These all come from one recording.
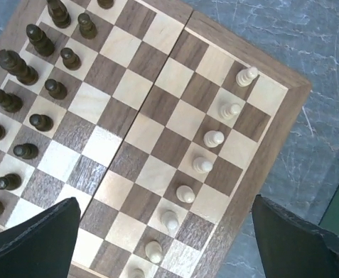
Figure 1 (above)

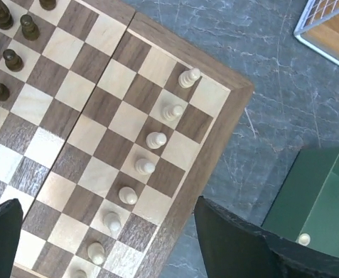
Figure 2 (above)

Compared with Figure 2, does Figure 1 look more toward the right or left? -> left
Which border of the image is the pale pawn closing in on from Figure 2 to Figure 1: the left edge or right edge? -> right edge
